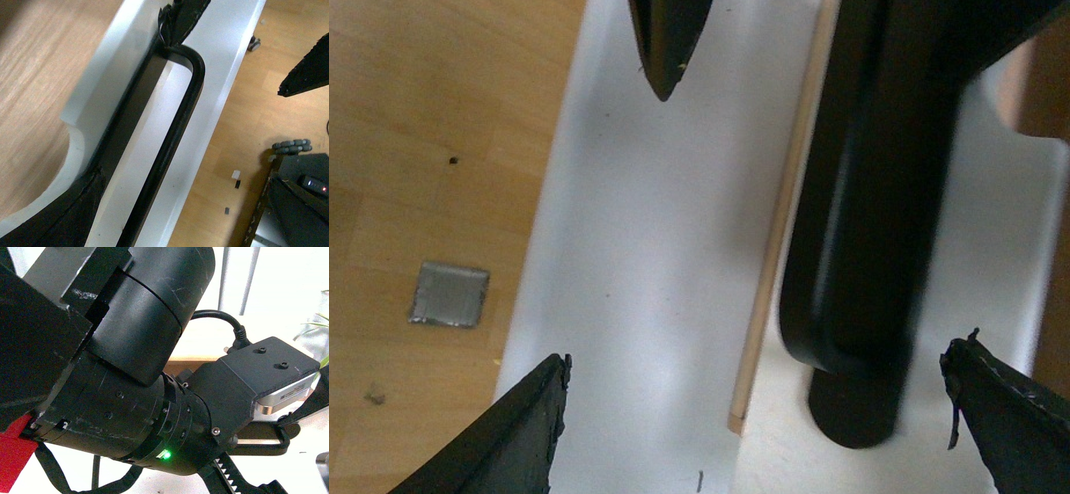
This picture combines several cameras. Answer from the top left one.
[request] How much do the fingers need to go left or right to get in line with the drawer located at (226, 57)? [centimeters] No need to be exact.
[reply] right 8 cm
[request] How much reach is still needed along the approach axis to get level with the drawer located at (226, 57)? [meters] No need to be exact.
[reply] 0.22 m
